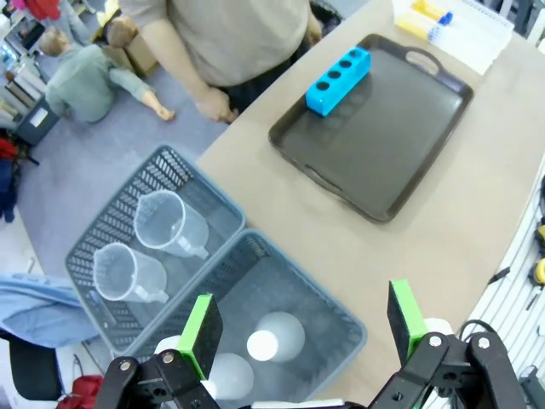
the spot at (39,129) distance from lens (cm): 209.9
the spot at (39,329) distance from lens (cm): 104.3
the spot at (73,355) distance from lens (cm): 149.7
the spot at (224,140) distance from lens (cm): 63.8
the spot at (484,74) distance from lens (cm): 58.3
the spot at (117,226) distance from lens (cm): 53.7
